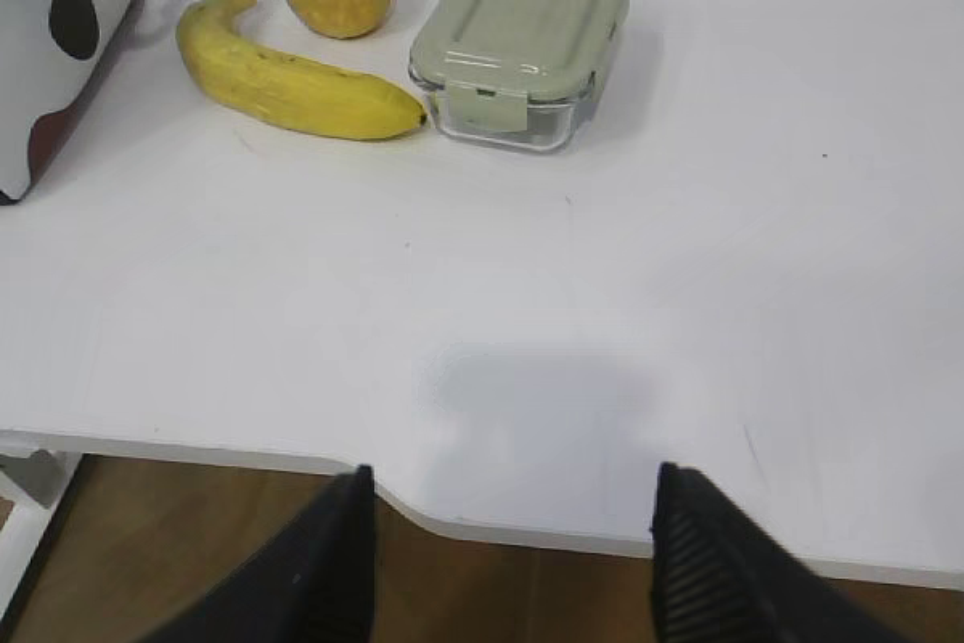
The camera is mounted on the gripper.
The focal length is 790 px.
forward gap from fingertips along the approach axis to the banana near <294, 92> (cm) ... 37.5
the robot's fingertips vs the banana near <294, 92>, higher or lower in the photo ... lower
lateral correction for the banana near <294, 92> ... left
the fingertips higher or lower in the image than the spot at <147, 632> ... higher
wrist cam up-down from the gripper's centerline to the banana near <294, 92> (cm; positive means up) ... 2.3
